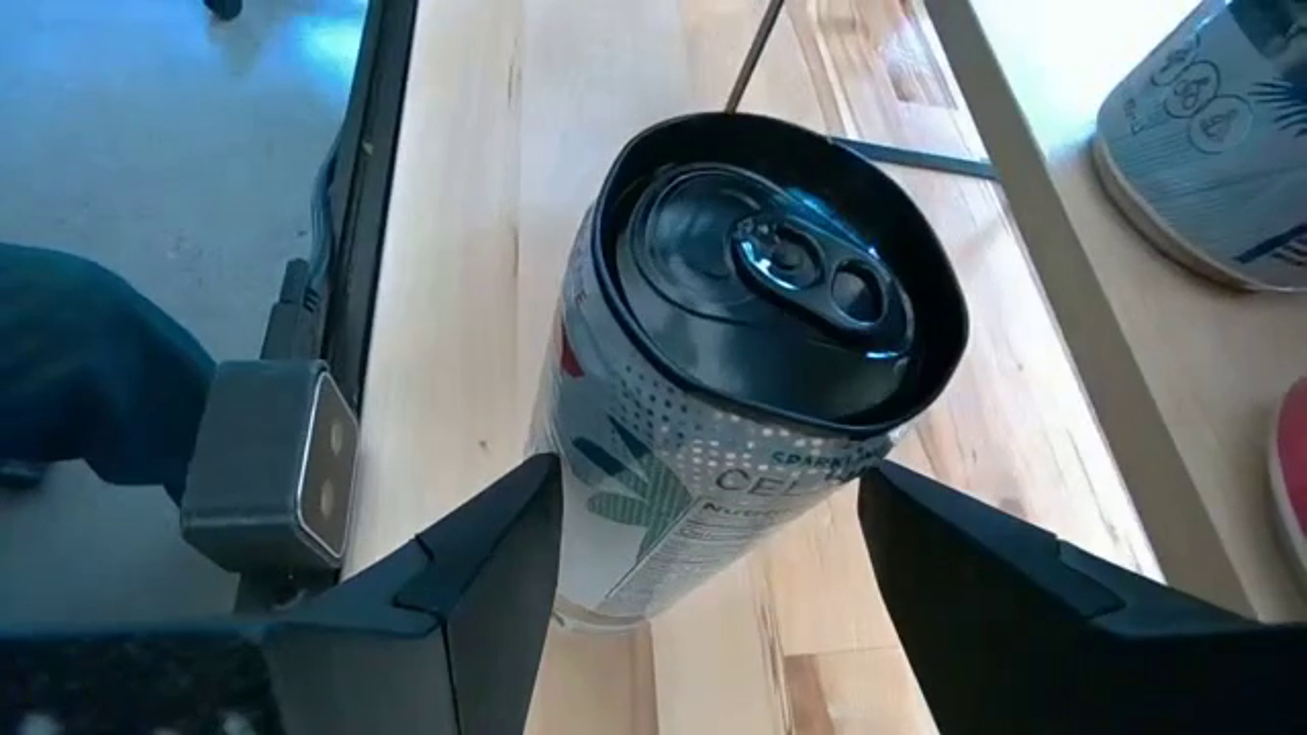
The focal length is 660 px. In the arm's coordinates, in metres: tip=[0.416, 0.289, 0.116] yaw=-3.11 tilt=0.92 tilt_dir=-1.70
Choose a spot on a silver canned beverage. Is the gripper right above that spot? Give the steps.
Silver canned beverage: at (760, 339)
Where the gripper would land: (730, 479)
Gap right in the picture ≈ -0.004 m
Gap up in the picture ≈ 0.009 m
Picture right, in the arm's axes = (cos(yaw), sin(yaw)) = (cos(-3.11), sin(-3.11)) = (-1.000, -0.032)
Picture up, in the arm's axes = (-sin(yaw), cos(yaw)) = (0.032, -1.000)
Move = gap right × picture right + gap up × picture up = -0.004 × (-1.000, -0.032) + 0.009 × (0.032, -1.000) = (0.004, -0.009) m
New position = tip + move = (0.416, 0.289) + (0.004, -0.009) = (0.420, 0.280) m
Length of the move = √(0.004² + (-0.009)²) = 0.010 m
Lined up (within 0.02 m)? 0.010 < 0.02, so yes
